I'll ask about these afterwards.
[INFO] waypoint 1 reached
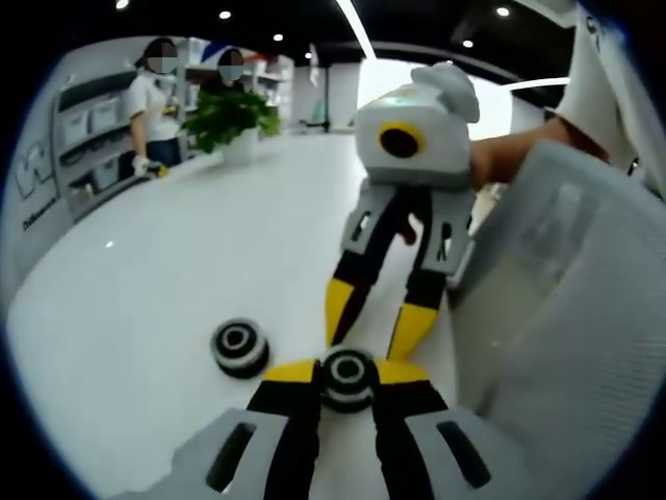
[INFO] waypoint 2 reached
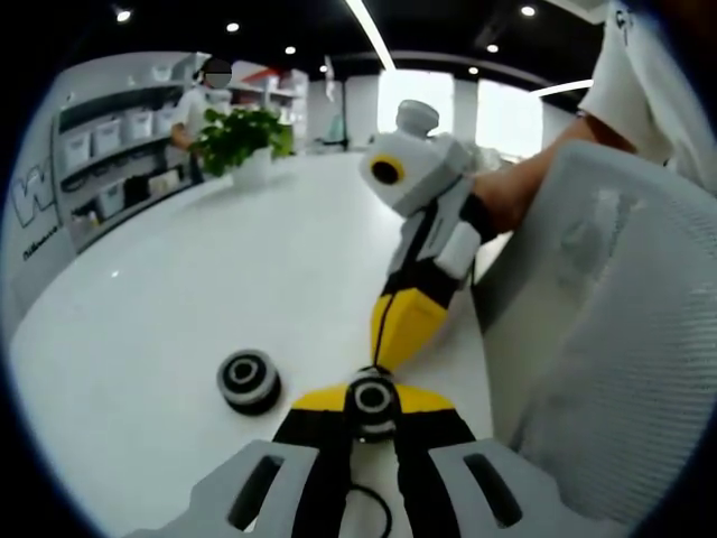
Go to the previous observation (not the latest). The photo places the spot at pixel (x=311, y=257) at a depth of 24.5 centimeters.
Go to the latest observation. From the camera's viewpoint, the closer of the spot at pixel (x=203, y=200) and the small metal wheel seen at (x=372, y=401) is the small metal wheel seen at (x=372, y=401).
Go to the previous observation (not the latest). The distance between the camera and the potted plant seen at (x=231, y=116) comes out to 53.7 centimeters.
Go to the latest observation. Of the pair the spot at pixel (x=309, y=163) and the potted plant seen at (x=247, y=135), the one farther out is the spot at pixel (x=309, y=163).
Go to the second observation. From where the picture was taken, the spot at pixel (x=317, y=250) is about 30.1 centimeters away.
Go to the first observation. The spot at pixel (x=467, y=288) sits 20.8 centimeters from the camera.
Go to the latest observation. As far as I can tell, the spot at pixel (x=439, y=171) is 14.7 centimeters from the camera.
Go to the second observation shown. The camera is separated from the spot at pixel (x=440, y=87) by 356.9 centimeters.
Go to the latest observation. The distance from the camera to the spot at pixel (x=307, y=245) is 31.3 centimeters.
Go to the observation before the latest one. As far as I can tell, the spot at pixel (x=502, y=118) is 325.2 centimeters from the camera.
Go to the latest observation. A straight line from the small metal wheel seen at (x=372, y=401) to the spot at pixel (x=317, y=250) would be 22.0 centimeters long.
